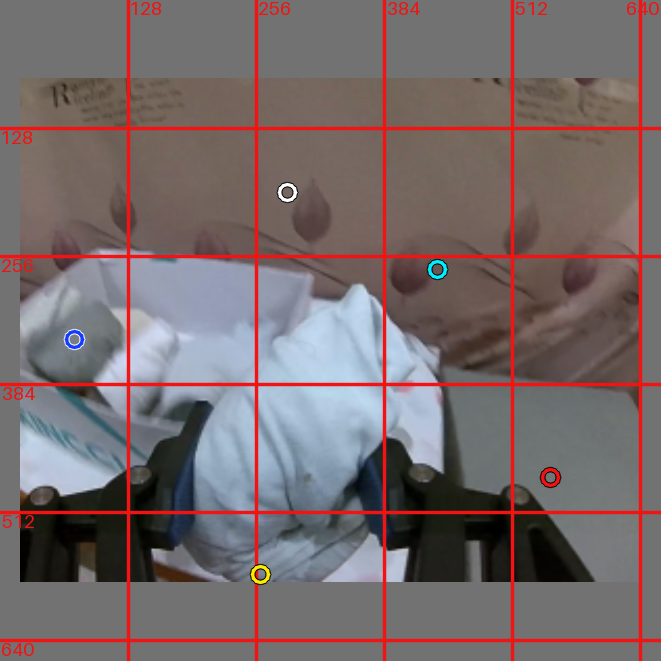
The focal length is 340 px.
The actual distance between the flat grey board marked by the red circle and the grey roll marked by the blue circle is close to 55 centimeters.
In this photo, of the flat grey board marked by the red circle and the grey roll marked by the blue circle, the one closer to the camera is the grey roll.
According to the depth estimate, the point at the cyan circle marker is 47 centimeters from the camera.
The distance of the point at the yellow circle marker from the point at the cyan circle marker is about 45 centimeters.
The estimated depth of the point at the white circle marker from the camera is 42 centimeters.
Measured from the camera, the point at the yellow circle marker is 8 centimeters away.
